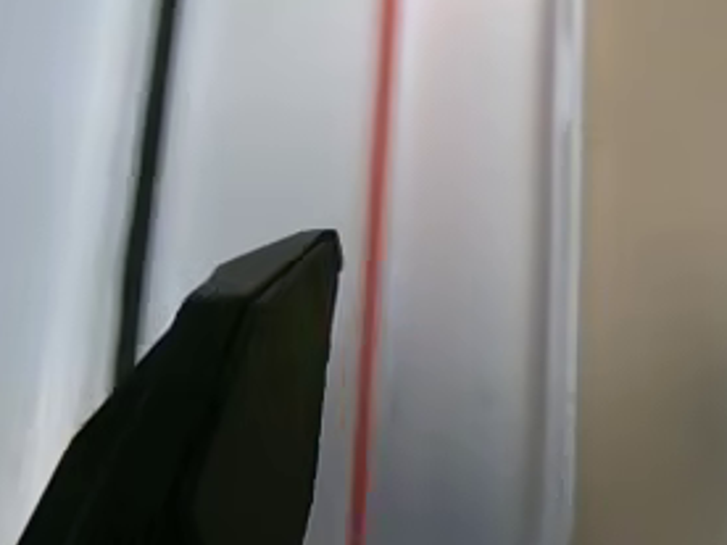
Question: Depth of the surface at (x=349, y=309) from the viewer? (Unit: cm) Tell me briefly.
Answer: 20.5 centimeters from the camera.

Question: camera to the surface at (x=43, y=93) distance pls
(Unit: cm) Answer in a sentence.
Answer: It's 20.6 centimeters away.

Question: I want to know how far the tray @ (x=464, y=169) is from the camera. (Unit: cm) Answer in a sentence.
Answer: It's 20.7 centimeters away.

